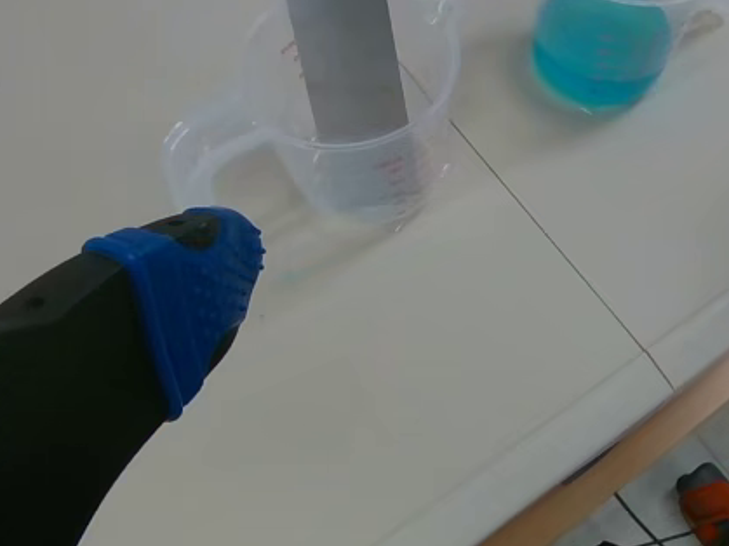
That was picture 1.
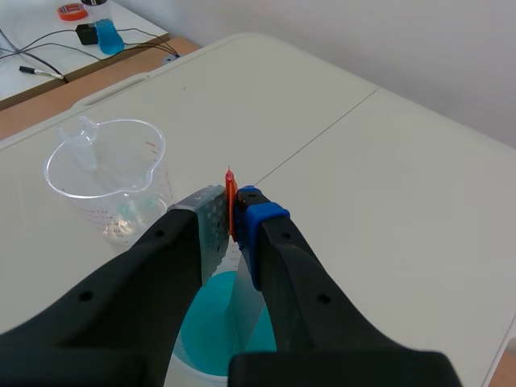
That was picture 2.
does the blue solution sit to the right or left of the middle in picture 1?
right
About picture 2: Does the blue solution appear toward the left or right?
left
